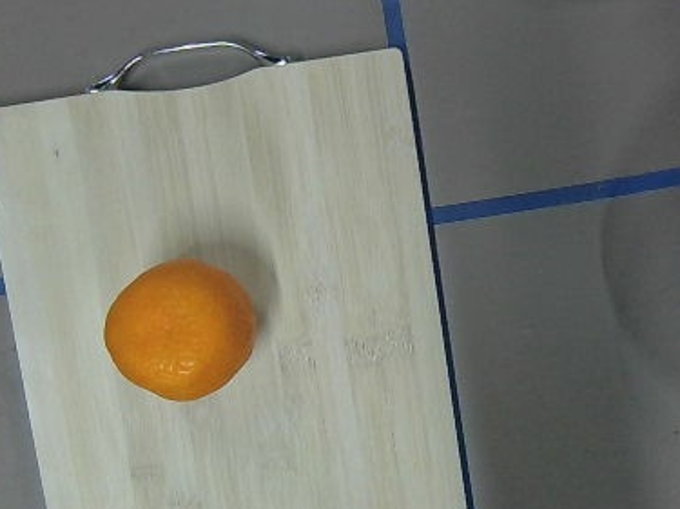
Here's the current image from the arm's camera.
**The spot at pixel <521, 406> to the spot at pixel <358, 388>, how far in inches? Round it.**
4 in

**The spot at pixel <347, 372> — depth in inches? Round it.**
19 in

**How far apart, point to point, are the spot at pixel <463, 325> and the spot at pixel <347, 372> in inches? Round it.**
3 in

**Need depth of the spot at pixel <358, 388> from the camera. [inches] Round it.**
19 in

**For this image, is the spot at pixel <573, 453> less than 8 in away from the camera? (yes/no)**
no

